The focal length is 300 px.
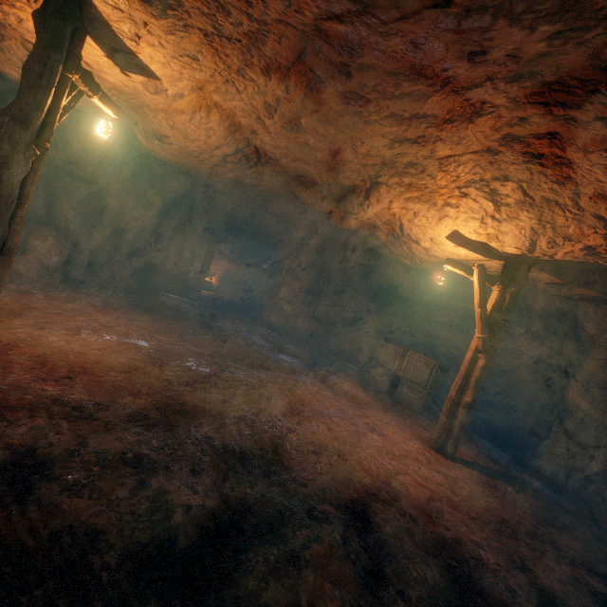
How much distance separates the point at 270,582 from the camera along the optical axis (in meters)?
2.45

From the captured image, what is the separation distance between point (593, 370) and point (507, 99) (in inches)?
318

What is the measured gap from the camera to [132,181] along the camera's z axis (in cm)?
1131

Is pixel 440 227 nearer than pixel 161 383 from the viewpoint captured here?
No

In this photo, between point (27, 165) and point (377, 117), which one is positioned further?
point (377, 117)

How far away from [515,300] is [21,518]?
833cm

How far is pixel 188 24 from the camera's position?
4.02m

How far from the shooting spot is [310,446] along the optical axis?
4898 mm

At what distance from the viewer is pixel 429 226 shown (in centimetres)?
714

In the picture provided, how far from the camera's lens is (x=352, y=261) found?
46.5 feet

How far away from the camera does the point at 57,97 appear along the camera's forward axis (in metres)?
4.09

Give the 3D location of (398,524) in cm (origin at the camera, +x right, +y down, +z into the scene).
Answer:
(123, 285, 393)

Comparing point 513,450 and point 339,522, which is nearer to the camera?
point 339,522

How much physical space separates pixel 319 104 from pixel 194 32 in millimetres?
2040

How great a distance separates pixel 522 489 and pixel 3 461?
28.8ft

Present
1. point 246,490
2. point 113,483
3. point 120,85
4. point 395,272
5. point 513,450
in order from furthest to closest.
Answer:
point 395,272
point 513,450
point 120,85
point 246,490
point 113,483

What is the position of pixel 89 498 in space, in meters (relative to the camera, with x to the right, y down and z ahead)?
(-1.82, 1.66, 2.58)

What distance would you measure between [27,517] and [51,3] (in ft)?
18.1

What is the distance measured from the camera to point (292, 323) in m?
14.9

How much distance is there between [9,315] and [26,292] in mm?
1875

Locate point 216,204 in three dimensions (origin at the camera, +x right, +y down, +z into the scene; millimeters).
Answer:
(-4037, -4610, 14117)

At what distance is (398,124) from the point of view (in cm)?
487

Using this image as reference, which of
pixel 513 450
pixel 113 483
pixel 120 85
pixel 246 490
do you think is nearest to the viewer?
pixel 113 483
